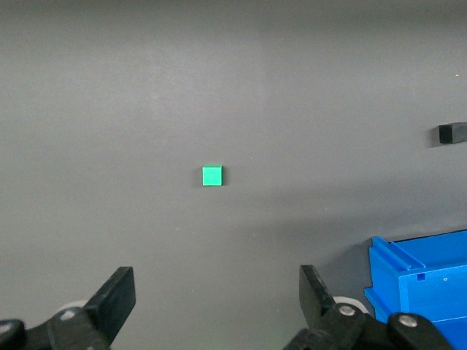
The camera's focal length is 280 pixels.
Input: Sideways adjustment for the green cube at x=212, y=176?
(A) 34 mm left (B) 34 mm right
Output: A
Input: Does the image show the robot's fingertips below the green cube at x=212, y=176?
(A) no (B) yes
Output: B
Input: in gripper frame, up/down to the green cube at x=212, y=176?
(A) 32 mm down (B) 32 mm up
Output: B
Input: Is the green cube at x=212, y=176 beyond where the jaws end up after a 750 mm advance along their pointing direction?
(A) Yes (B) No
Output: B
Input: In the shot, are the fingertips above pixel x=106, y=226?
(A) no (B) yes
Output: A
